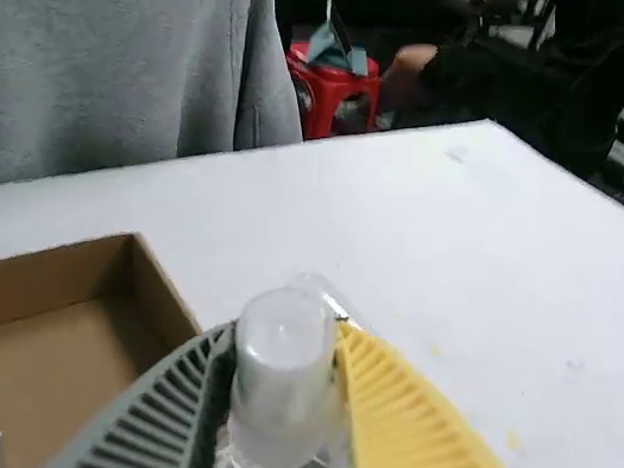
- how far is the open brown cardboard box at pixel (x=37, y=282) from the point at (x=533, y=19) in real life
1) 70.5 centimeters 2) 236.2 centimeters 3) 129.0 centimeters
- 2
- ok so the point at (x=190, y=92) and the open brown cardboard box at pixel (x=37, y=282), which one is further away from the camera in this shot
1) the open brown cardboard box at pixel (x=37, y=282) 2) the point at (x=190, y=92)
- 2
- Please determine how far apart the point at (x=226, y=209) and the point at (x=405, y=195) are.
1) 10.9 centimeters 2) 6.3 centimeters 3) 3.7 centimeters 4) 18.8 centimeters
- 4
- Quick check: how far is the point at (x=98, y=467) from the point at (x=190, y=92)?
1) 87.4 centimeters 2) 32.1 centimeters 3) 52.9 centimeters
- 3
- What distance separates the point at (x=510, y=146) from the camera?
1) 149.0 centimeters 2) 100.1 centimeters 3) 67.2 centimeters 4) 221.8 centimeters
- 3
